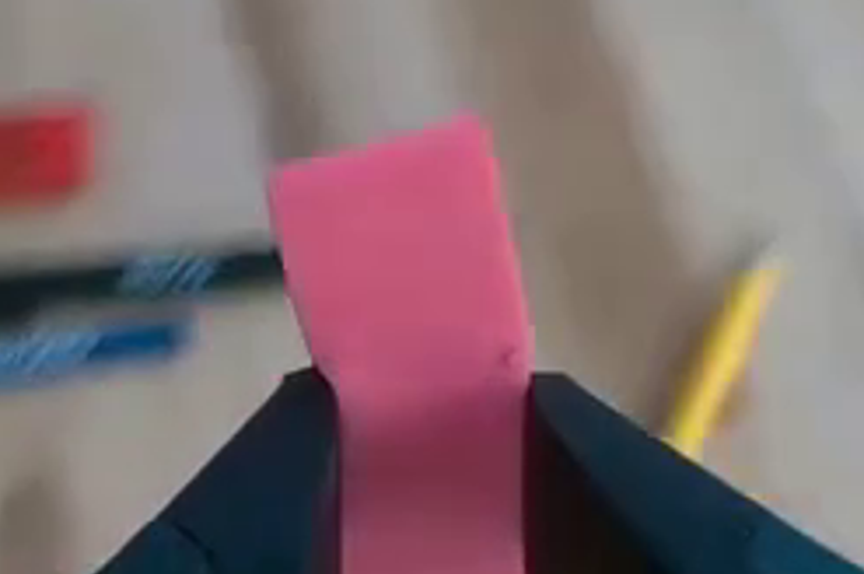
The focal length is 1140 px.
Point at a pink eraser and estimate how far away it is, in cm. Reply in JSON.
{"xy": [397, 355], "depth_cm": 9.6}
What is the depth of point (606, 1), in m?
0.280
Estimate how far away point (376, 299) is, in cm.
9.5
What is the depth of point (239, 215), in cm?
25.7
